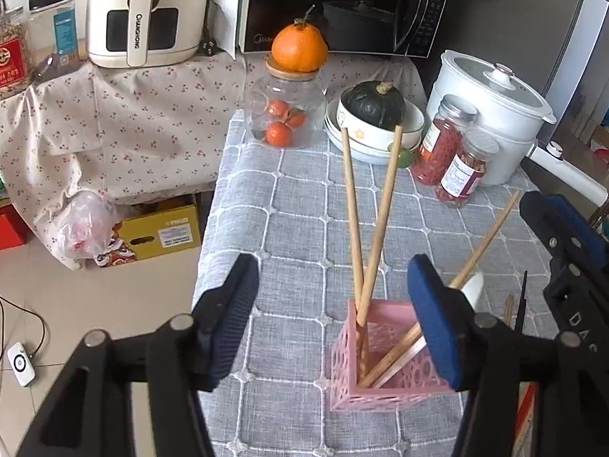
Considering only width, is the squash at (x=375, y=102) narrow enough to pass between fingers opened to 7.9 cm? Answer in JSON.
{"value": false}

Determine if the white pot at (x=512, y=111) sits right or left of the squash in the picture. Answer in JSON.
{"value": "right"}

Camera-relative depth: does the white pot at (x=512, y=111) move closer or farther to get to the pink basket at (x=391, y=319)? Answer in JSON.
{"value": "closer"}

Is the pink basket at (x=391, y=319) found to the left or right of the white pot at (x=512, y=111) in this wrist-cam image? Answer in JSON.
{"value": "left"}

